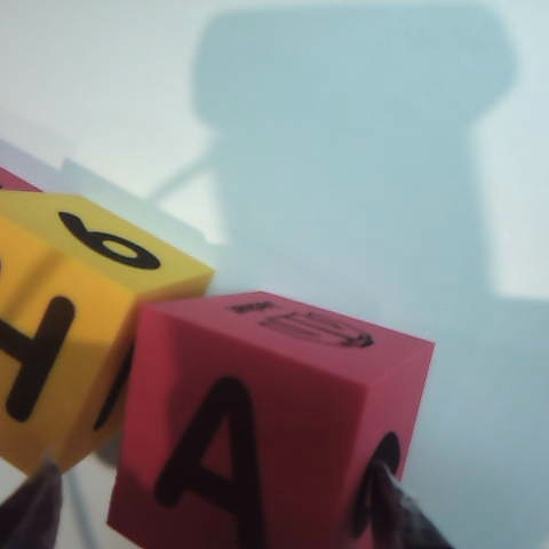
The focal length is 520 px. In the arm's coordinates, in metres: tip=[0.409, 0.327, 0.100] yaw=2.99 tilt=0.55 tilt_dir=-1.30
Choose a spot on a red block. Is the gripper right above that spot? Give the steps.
Red block: at (256, 435)
Where the gripper would land: (217, 471)
Offset right in the image ≈ 0.008 m
Offset up in the image ≈ 0.008 m
Image right, in the arm's axes = (cos(yaw), sin(yaw)) = (cos(2.99), sin(2.99)) = (-0.989, 0.151)
Image up, in the arm's axes = (-sin(yaw), cos(yaw)) = (-0.151, -0.989)
Move = offset right × image right + offset up × image up = 0.008 × (-0.989, 0.151) + 0.008 × (-0.151, -0.989) = (-0.009, -0.007) m
New position = tip + move = (0.409, 0.327) + (-0.009, -0.007) = (0.400, 0.320) m
Length of the move = √((-0.009)² + (-0.007)²) = 0.011 m
Lined up (within 0.02 m)? 0.011 < 0.02, so yes
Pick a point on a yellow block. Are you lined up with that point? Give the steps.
Yellow block: at (17, 344)
Where the gripper would land: (217, 471)
Offset right in the image ≈ -0.050 m
Offset up in the image ≈ 0.020 m
Image right, in the arm's axes = (cos(yaw), sin(yaw)) = (cos(2.99), sin(2.99)) = (-0.989, 0.151)
Image up, in the arm's axes = (-sin(yaw), cos(yaw)) = (-0.151, -0.989)
Move = offset right × image right + offset up × image up = -0.050 × (-0.989, 0.151) + 0.020 × (-0.151, -0.989) = (0.046, -0.027) m
New position = tip + move = (0.409, 0.327) + (0.046, -0.027) = (0.455, 0.300) m
Length of the move = √(0.046² + (-0.027)²) = 0.053 m
Lined up (within 0.02 m)? 0.053 ≥ 0.02, so no
